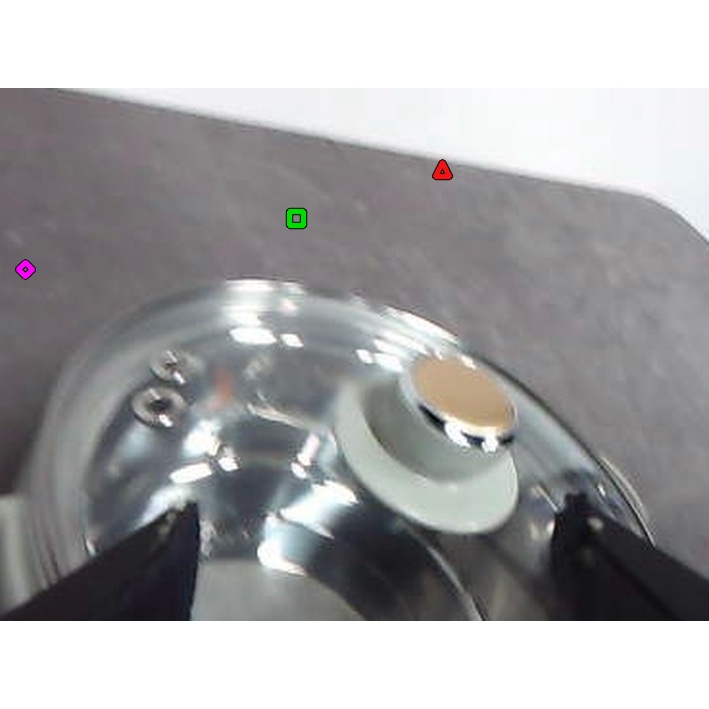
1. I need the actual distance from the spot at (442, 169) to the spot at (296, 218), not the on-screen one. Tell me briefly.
About 11 in, straight-line.
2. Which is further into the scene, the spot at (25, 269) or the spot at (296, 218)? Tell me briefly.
The spot at (296, 218) is deeper.
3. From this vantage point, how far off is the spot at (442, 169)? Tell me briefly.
Around 38 in.
